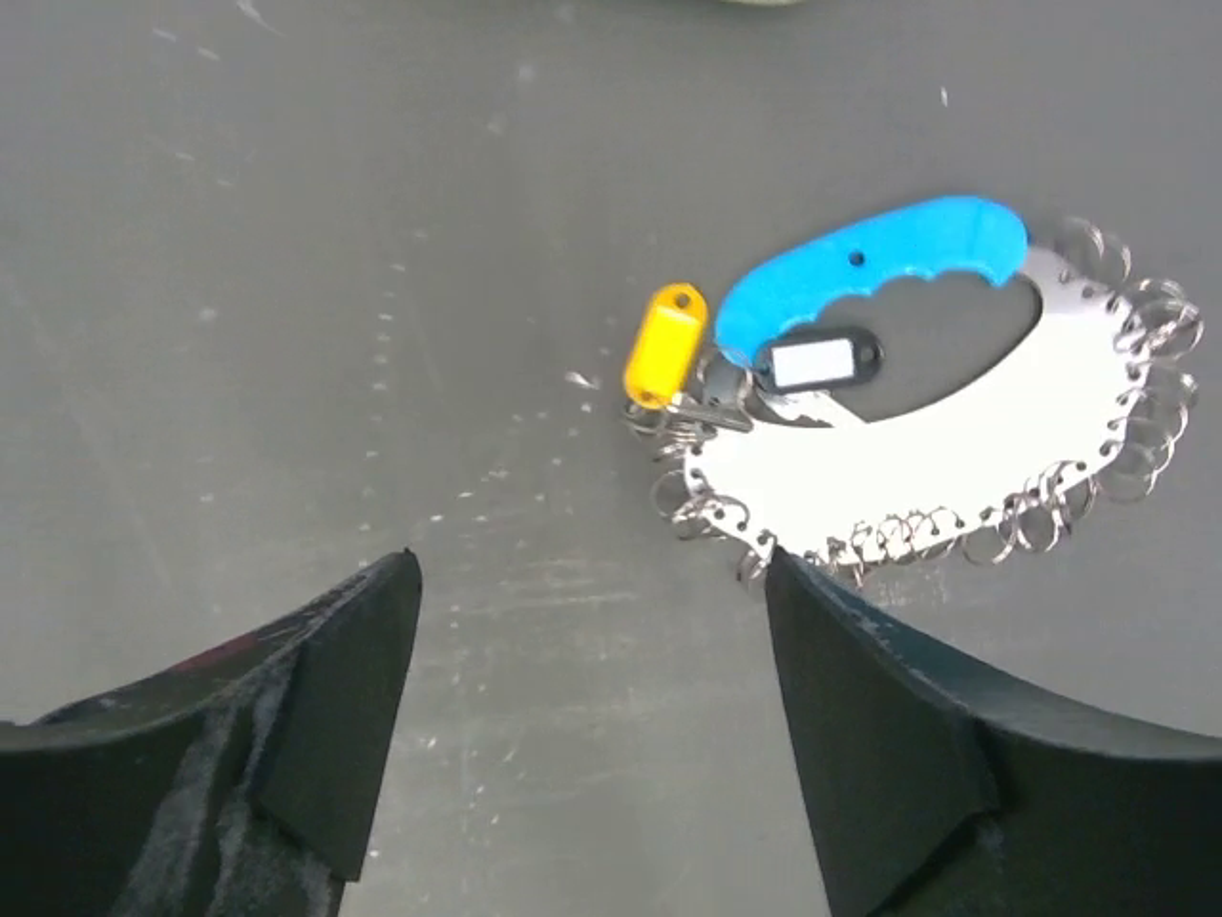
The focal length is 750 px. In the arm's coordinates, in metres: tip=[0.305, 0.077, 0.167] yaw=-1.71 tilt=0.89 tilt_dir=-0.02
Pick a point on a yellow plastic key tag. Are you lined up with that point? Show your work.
Yellow plastic key tag: pixel (663, 344)
Where the gripper would land if lowered straight down: (648, 518)
Error right in the picture: about 0.006 m
Error up in the picture: about 0.067 m
Picture right, in the arm's axes = (cos(yaw), sin(yaw)) = (cos(-1.71), sin(-1.71)) = (-0.139, -0.990)
Picture up, in the arm's axes = (-sin(yaw), cos(yaw)) = (0.990, -0.139)
Move = error right * picture right + error up * picture up = 0.006 * (-0.139, -0.990) + 0.067 * (0.990, -0.139) = (0.065, -0.015) m
Target = tip + move = (0.305, 0.077) + (0.065, -0.015) = (0.370, 0.062) m
Length of the move = sqrt(0.065^2 + (-0.015)^2) = 0.067 m
Lined up (within 0.02 m)? 0.067 >= 0.02, so no
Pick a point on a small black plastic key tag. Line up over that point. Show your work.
Small black plastic key tag: pixel (820, 362)
Where the gripper would land if lowered straight down: (648, 518)
Error right in the picture: about 0.064 m
Error up in the picture: about 0.060 m
Picture right, in the arm's axes = (cos(yaw), sin(yaw)) = (cos(-1.71), sin(-1.71)) = (-0.139, -0.990)
Picture up, in the arm's axes = (-sin(yaw), cos(yaw)) = (0.990, -0.139)
Move = error right * picture right + error up * picture up = 0.064 * (-0.139, -0.990) + 0.060 * (0.990, -0.139) = (0.051, -0.072) m
Target = tip + move = (0.305, 0.077) + (0.051, -0.072) = (0.356, 0.005) m
Length of the move = sqrt(0.051^2 + (-0.072)^2) = 0.088 m
Lined up before the move (within 0.02 m)? 0.088 >= 0.02, so no
